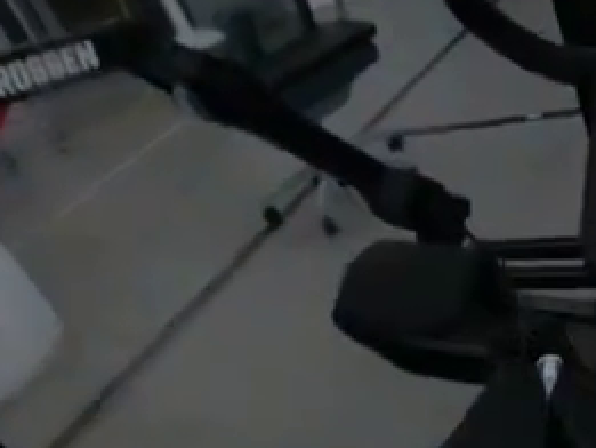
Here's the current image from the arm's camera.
Please identify which of the spot at column 272, row 24 and the spot at column 508, row 446 is nearest the camera. Looks like the spot at column 508, row 446.
Distance of the spot at column 126, row 412 from the lens, in m? Roughly 2.39 metres.
What's the depth of the spot at column 202, row 266 in this frame, in m? Roughly 2.96 metres.
3.1 metres — is the spot at column 181, row 403 closer than that to the camera? Answer yes or no. Yes.
Can you tell how far the spot at column 298, row 330 is from the camera, in m? It's roughly 2.38 metres from the lens.
